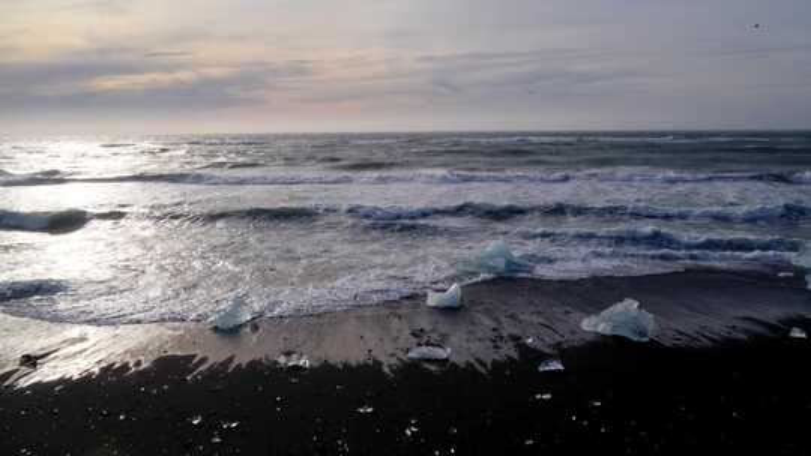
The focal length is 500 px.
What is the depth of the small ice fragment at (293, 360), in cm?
573.8
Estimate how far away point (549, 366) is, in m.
5.57
